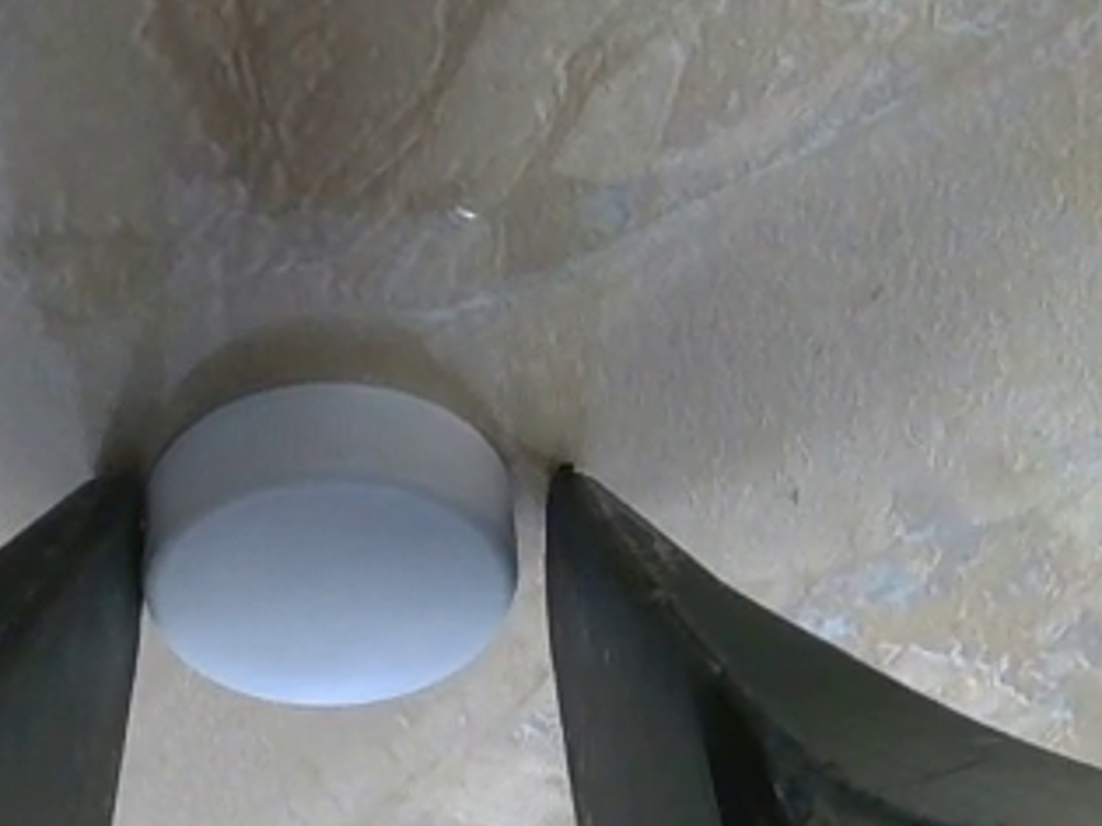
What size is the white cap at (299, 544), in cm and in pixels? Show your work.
Actual span ≈ 3.7 cm
Endpoints: (148, 544), (516, 544)
Span in pixels = 516 − 148 = 368 px
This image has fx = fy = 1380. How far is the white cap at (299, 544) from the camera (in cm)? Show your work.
Depth = focal length × actual span / span in pixels = 1380 × 3.7 / 368 = 13.9 cm
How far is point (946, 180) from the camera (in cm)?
12.5
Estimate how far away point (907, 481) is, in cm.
15.1
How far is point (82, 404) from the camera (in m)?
0.141
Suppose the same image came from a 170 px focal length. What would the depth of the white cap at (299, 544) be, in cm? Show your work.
Depth = focal length × actual span / span in pixels = 170 × 3.7 / 368 = 1.7 cm
